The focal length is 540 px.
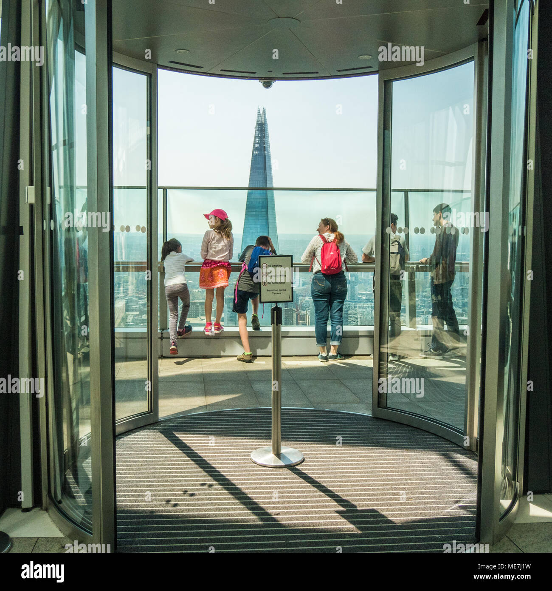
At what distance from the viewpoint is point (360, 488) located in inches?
131

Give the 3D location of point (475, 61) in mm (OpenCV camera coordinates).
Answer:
(1461, -1710, 3959)

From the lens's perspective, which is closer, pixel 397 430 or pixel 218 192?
pixel 397 430

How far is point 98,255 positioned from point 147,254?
220 cm

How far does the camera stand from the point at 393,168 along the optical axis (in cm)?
463

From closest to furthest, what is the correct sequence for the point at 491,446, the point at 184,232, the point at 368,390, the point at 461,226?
the point at 491,446 < the point at 461,226 < the point at 368,390 < the point at 184,232

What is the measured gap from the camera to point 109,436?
251 centimetres

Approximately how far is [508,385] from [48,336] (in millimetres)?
2567

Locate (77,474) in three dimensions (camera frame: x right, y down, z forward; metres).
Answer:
(-1.04, 0.93, 2.83)

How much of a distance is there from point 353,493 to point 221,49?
3354 mm

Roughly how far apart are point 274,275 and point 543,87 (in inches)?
80.6

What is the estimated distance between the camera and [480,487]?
2709 millimetres

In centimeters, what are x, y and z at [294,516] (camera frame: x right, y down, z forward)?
(10, 121, 297)

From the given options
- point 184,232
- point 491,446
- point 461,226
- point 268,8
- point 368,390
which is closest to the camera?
point 491,446

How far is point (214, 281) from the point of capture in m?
7.45

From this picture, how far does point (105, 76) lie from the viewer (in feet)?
7.82

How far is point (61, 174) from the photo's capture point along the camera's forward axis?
2910 millimetres

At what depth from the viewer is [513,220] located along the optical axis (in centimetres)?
284

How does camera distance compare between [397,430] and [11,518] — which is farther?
[397,430]

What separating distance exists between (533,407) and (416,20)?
259 cm

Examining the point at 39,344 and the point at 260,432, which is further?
the point at 260,432

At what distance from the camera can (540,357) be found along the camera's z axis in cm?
333

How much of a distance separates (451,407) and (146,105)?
3.46 m
